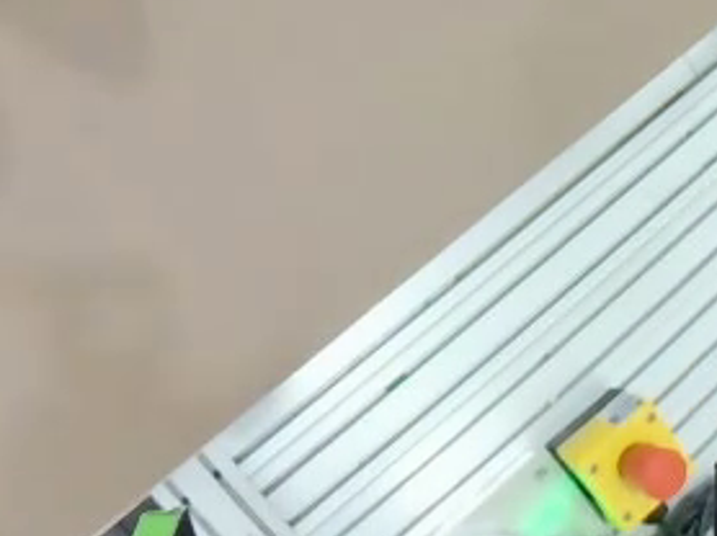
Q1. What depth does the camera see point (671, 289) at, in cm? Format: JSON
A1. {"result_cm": 71.4}

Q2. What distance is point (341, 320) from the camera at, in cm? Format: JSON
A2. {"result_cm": 52.0}

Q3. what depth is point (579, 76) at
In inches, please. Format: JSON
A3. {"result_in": 21.5}

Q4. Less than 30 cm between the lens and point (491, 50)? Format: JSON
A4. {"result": false}

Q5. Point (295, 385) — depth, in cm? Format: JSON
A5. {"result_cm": 65.8}

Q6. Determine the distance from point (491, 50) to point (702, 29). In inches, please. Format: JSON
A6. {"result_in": 5.9}

